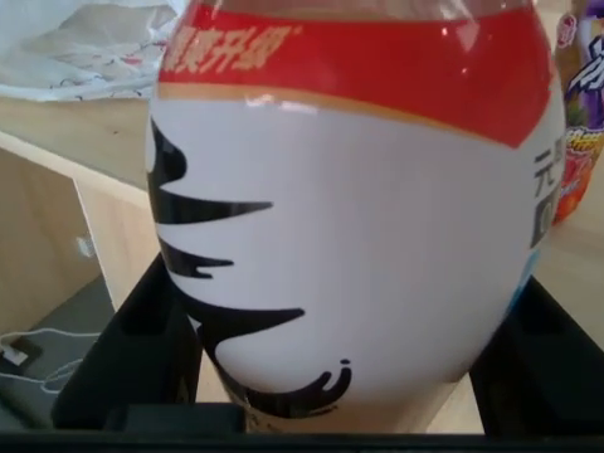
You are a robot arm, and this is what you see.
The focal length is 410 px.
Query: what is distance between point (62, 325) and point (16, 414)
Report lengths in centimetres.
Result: 28.1 cm
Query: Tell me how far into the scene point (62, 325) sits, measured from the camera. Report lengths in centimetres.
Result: 132.5 cm
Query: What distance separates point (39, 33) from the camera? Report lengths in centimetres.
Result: 49.9 cm
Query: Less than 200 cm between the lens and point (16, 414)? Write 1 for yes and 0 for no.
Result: 1
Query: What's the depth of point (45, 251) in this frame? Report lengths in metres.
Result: 1.208 m
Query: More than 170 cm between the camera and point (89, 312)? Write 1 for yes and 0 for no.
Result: 0
